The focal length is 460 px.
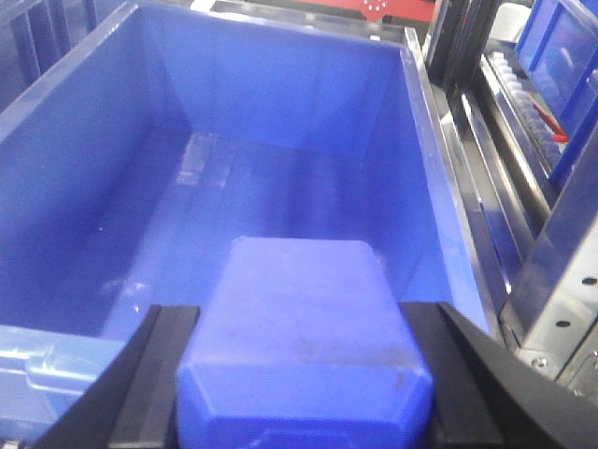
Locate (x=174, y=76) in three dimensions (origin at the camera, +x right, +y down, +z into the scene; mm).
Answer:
(-167, -178, 619)

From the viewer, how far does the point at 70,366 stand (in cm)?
22.8

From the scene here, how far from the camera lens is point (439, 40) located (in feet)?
2.94

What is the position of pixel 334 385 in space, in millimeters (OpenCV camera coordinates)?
(5, 26, 68)

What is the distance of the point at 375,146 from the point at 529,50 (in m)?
0.61

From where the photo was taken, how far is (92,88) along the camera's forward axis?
18.39 inches

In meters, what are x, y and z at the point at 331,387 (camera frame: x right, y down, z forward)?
(0.005, 0.026, 0.068)

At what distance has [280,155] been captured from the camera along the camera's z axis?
2.160 ft

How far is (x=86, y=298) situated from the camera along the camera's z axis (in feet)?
1.44

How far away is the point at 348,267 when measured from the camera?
10.0 cm

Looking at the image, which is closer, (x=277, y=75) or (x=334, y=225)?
(x=334, y=225)

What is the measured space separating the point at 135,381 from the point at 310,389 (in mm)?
34

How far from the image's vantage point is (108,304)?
0.44 meters

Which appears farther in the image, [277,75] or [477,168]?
[477,168]

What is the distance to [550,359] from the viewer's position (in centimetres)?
43.4

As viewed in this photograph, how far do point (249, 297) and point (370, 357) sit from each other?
0.03 m

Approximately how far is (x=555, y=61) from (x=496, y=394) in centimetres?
97.0

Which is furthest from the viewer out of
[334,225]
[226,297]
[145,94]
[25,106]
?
[145,94]

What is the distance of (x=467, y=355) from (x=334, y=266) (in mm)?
36

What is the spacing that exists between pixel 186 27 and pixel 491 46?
2.584ft

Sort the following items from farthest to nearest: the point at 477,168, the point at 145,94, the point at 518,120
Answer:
the point at 518,120, the point at 477,168, the point at 145,94

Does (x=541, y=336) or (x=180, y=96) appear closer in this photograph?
(x=541, y=336)

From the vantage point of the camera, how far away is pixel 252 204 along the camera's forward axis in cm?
57.5
